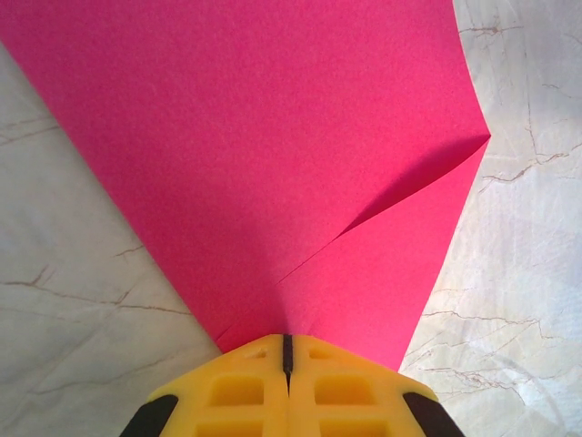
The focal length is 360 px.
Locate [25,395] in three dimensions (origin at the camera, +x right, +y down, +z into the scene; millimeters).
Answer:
(-48, 33, 66)

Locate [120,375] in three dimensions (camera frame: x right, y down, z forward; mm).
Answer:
(-35, 33, 74)

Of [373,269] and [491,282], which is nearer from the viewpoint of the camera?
[373,269]

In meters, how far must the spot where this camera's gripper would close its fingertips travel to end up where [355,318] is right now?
0.023

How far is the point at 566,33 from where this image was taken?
0.121m

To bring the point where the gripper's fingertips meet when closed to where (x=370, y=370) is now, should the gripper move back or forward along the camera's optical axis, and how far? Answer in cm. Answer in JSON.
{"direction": "back", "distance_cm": 2.2}

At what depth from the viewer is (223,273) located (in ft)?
0.257

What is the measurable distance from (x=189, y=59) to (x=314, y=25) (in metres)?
0.028

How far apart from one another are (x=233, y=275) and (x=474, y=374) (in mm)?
134

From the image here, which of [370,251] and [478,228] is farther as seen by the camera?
[478,228]

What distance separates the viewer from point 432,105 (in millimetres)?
97

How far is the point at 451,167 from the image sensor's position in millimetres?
108

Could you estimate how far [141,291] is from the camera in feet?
0.235

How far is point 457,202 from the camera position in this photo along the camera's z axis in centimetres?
11.5

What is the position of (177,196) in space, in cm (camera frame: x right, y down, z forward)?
(-2.1, -0.5, 6.9)

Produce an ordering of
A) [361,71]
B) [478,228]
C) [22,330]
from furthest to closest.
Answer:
1. [478,228]
2. [361,71]
3. [22,330]

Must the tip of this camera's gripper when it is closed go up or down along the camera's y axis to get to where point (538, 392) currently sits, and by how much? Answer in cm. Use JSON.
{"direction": "down", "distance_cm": 6.4}

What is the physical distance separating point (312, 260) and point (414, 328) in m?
0.055

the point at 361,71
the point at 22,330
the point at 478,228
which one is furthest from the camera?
the point at 478,228

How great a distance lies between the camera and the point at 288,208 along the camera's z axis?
0.082 metres

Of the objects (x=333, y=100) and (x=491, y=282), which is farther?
(x=491, y=282)

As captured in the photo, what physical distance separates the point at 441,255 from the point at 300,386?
0.074 m

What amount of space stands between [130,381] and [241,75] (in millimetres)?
68

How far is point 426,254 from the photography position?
0.113 metres

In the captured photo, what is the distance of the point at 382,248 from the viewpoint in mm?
102

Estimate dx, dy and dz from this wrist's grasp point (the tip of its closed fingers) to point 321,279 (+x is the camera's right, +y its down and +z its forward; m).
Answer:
(0.008, -0.020, 0.000)

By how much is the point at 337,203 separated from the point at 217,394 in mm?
51
